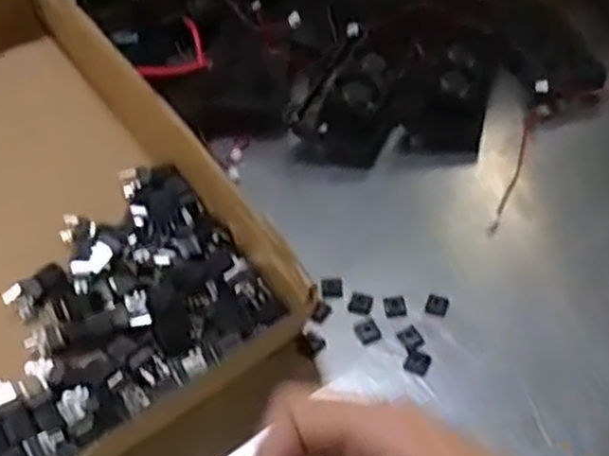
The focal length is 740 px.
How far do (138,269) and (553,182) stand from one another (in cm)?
30.0

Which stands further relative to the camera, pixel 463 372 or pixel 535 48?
pixel 535 48

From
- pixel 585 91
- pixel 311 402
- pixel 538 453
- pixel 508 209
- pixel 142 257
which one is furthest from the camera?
pixel 585 91

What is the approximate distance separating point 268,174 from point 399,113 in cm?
11.0

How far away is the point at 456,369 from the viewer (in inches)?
16.53

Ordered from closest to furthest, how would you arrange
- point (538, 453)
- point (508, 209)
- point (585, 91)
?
point (538, 453), point (508, 209), point (585, 91)

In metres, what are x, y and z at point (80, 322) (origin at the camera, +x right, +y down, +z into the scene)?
(-0.119, 0.051, 0.417)

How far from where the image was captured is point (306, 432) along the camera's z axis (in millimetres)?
262

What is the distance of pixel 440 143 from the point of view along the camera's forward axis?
1.848 feet

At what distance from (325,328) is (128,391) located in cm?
11.7

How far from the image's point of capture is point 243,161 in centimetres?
55.5

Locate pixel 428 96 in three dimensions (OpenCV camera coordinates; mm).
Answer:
(95, -101, 563)

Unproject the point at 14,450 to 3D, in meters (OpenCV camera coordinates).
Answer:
(-0.141, 0.110, 0.386)

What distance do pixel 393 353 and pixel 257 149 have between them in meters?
0.202

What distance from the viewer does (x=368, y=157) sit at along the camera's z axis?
1.848ft

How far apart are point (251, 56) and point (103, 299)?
260 millimetres

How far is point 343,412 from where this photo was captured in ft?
0.852

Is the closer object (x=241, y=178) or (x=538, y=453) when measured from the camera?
(x=538, y=453)

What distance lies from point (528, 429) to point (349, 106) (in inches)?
11.15

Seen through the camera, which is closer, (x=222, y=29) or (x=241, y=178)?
(x=241, y=178)

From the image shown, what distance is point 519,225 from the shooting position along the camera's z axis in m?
0.498

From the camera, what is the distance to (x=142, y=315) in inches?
16.29

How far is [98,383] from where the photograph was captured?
396 millimetres
